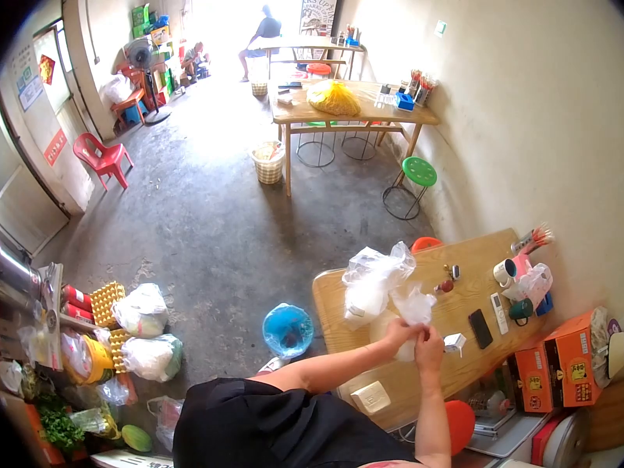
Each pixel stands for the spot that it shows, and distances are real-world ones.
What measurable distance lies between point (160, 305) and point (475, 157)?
2180 mm

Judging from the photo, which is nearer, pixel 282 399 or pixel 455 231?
pixel 282 399

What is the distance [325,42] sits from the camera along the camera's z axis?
208.6 cm

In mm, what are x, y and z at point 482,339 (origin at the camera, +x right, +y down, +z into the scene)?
(661, 415, 700)

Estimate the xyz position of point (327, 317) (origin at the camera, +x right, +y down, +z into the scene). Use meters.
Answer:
(0.049, 0.272, 0.754)

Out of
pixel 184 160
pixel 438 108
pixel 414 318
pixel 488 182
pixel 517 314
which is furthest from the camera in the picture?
pixel 184 160

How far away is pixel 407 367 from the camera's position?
2.104ft

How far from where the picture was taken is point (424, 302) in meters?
0.537

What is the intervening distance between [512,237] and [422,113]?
1.077 meters

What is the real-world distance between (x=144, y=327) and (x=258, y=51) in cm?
292.5

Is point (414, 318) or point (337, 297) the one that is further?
point (337, 297)

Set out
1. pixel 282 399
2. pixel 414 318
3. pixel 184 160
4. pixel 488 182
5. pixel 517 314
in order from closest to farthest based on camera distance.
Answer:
1. pixel 282 399
2. pixel 414 318
3. pixel 517 314
4. pixel 488 182
5. pixel 184 160

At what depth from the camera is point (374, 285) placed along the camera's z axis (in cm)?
63.2

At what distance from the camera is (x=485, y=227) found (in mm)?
1263

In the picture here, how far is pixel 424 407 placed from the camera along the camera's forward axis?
378 mm

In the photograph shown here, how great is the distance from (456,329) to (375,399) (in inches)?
16.41

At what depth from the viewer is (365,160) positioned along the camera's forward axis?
6.893 feet

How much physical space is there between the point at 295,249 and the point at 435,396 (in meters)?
1.340

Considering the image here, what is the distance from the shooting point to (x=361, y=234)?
5.691 feet

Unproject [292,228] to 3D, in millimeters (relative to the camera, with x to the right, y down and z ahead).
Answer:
(-142, -41, 1711)

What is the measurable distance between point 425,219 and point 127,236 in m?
2.433

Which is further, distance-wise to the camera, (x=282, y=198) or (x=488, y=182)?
(x=282, y=198)

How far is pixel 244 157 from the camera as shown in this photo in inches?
77.09
